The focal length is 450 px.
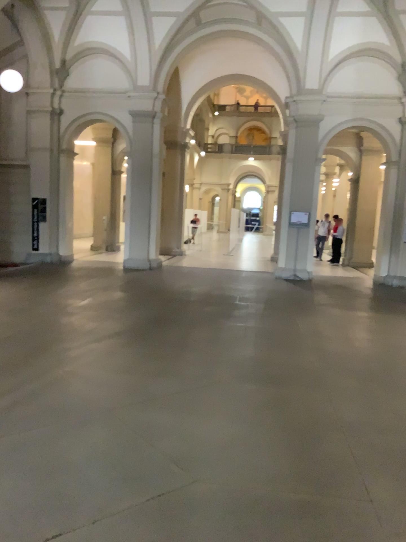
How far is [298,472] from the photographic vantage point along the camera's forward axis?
2.87 metres

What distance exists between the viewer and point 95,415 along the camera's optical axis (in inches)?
138

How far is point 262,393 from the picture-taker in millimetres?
4098

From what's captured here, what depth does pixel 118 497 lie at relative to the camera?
253 cm

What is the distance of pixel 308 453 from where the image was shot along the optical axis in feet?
10.2

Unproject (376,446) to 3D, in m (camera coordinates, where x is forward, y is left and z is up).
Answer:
(3.24, -1.24, -1.29)

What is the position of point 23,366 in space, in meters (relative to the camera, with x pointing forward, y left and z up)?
(4.42, 1.74, -0.98)

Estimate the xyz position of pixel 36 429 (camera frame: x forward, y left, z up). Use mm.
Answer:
(3225, 1179, -1167)

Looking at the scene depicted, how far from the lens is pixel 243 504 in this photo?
8.30 ft

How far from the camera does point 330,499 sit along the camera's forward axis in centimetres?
261

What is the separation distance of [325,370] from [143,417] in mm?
2172

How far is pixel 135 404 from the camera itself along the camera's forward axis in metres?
3.73

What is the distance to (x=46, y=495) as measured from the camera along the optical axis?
2512 mm

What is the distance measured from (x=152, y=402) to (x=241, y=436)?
0.86 meters
